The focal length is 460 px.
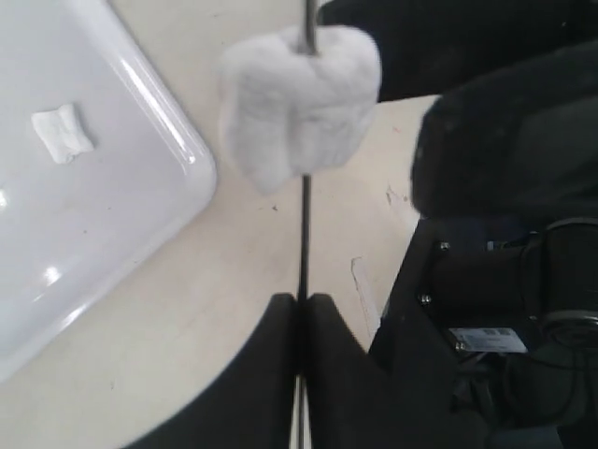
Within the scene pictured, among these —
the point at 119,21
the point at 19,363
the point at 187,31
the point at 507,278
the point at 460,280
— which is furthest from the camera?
the point at 460,280

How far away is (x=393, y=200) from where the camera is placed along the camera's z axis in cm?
49.3

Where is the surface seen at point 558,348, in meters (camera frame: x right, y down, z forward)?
(0.228, 0.126, 0.406)

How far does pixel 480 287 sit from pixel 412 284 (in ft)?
0.20

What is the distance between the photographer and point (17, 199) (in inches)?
9.24

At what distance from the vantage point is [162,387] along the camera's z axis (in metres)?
0.27

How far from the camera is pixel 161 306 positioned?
27.8 centimetres

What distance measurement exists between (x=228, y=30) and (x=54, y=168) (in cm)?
18.9

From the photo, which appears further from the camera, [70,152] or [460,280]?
[460,280]

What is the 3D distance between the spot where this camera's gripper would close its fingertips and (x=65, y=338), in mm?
172

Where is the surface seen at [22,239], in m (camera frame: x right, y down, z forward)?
(-0.137, 0.018, 0.232)

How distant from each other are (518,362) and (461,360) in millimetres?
59

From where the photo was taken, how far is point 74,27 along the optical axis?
0.28 meters

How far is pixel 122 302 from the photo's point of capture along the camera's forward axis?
26.2 centimetres

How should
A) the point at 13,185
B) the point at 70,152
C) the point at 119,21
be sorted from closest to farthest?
the point at 13,185, the point at 70,152, the point at 119,21

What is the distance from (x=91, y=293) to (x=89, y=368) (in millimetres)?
38

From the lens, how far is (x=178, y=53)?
33.2 centimetres

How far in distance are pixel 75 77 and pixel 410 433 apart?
27.5cm

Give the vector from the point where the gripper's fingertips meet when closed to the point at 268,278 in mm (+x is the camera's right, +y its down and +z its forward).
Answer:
(-23, 24, 223)

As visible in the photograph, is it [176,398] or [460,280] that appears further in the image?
[460,280]

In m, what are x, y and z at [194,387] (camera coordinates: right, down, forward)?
(-0.062, 0.112, 0.281)

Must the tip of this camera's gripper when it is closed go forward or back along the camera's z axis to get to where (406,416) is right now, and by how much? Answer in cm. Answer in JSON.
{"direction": "back", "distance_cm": 5.3}

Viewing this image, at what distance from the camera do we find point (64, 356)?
23.5cm

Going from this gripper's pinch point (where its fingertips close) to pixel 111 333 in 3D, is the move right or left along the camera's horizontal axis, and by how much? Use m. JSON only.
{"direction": "left", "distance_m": 0.103}

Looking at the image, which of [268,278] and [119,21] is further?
[268,278]

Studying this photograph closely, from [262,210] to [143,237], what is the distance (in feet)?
0.34

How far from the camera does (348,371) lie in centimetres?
8.0
